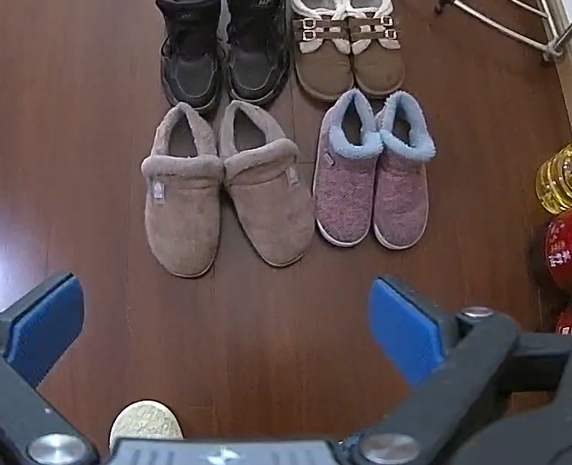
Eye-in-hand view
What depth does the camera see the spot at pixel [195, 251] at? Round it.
88 centimeters
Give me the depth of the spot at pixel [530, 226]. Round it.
97 centimeters
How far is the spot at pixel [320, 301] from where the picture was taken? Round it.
91 centimeters
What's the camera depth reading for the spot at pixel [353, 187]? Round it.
90 centimeters
